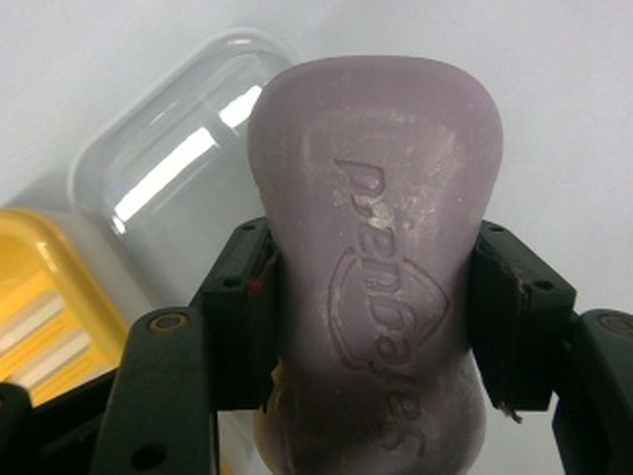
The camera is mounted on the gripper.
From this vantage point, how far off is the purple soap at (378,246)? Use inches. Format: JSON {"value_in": 2.9}
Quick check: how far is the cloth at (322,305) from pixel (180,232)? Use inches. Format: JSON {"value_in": null}
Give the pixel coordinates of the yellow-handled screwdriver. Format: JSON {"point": null}
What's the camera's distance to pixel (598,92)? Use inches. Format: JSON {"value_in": 6.0}
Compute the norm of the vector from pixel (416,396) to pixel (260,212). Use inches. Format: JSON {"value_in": 4.2}
